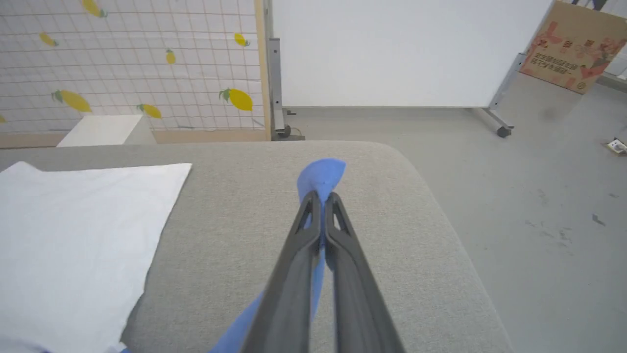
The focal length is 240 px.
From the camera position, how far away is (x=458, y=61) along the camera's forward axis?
106.9 centimetres

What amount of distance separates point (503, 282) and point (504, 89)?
0.983m

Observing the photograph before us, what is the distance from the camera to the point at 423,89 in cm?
115.1

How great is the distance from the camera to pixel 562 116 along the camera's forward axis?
140.5cm

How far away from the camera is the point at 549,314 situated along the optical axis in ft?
2.061

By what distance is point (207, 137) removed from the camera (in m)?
1.003

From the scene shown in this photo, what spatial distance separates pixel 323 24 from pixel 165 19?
53.0 centimetres

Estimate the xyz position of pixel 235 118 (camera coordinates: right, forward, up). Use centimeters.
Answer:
(-31.1, 96.2, 23.3)

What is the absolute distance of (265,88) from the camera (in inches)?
34.92

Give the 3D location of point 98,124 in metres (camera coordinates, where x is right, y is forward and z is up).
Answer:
(-0.783, 0.850, 0.191)

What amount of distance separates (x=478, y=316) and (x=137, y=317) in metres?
0.394

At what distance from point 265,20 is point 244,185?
2.091 ft

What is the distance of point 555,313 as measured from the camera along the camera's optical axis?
2.064ft

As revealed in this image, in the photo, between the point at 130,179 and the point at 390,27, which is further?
the point at 390,27

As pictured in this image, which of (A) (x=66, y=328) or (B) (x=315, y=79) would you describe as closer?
(A) (x=66, y=328)

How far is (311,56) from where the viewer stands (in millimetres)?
975

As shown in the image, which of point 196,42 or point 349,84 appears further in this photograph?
point 349,84

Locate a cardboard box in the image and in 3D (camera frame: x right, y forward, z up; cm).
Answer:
(573, 46), at (188.6, 162.2, 94.3)
